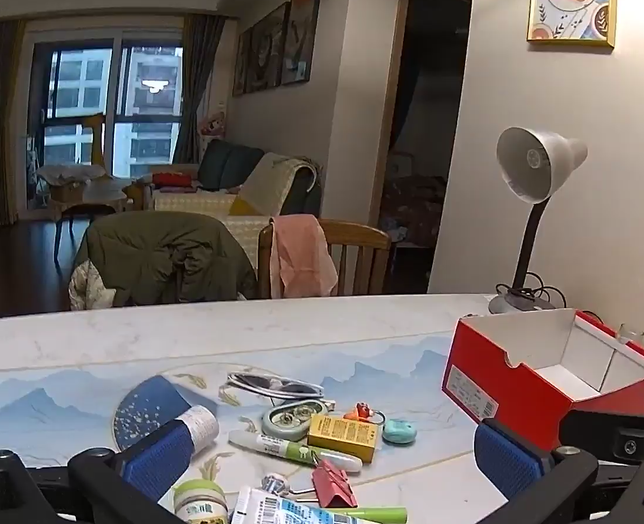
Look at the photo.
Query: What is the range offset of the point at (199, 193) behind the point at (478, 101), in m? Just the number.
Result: 1.55
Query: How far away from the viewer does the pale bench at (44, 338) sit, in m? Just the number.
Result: 0.60
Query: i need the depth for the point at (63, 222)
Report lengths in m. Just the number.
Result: 3.77
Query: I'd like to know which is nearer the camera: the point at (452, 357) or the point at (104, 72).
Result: point at (452, 357)
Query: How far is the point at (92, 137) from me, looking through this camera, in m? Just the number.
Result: 4.33
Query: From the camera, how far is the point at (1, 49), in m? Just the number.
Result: 3.44
